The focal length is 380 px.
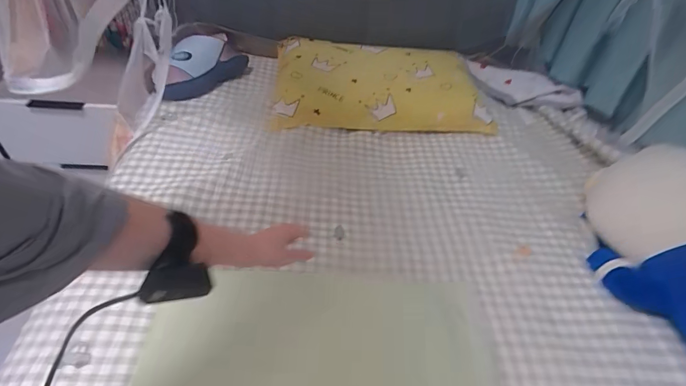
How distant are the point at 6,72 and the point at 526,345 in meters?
0.816

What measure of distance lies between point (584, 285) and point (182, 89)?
106.8 cm

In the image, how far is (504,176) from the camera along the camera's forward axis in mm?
990

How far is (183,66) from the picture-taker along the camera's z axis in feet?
3.475

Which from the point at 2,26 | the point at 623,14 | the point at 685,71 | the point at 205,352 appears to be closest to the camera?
the point at 2,26

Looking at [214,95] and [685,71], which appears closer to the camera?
[685,71]

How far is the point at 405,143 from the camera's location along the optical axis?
108.8 centimetres

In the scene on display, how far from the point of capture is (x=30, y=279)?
0.298 meters

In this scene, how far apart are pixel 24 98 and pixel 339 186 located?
89.3cm

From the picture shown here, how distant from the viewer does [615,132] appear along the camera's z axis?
3.314ft

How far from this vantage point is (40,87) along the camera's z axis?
387mm

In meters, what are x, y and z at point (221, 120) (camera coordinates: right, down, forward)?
(-0.327, -0.195, 1.024)

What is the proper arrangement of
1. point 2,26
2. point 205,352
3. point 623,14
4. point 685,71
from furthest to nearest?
point 623,14 → point 685,71 → point 205,352 → point 2,26

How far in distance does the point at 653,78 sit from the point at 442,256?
2.329 ft

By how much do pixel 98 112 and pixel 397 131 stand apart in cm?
83.8

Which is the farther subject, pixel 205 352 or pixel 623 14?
pixel 623 14

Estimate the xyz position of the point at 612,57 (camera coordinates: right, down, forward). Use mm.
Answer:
(742, -372, 1043)

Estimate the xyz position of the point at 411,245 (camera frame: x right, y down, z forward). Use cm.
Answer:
(14.8, 11.4, 82.7)

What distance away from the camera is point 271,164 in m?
0.952

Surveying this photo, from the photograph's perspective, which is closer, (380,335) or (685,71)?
(380,335)

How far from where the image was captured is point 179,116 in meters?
1.051

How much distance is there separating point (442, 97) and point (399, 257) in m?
0.561

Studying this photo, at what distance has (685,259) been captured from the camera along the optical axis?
0.653 m
